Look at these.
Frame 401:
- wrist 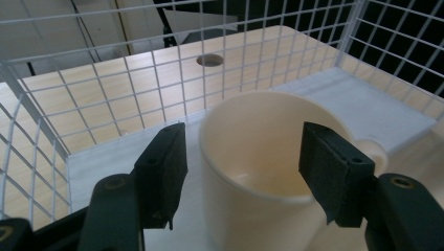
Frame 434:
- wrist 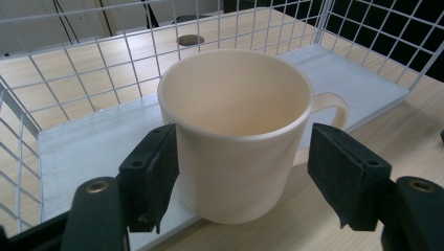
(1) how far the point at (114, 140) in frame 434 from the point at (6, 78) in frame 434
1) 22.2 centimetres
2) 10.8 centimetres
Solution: 1
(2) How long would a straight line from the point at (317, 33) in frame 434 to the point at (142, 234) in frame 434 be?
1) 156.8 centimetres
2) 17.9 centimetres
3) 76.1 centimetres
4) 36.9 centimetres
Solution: 4
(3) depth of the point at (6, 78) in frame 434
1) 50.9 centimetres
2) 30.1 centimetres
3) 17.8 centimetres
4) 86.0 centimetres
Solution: 2
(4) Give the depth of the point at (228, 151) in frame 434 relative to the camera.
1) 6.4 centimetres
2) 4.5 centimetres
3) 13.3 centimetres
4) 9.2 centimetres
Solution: 4
